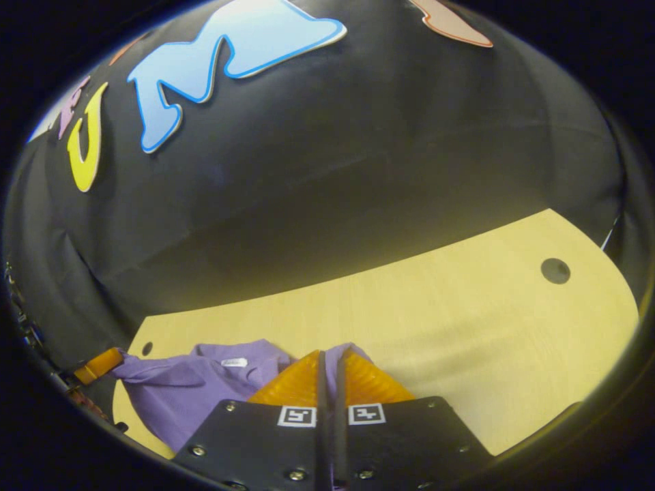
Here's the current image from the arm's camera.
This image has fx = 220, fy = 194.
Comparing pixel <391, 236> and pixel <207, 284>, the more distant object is pixel <207, 284>.
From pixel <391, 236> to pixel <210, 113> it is 12.1 inches.
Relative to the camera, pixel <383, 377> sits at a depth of 3.6 inches.
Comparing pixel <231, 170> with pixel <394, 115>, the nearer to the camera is pixel <394, 115>.
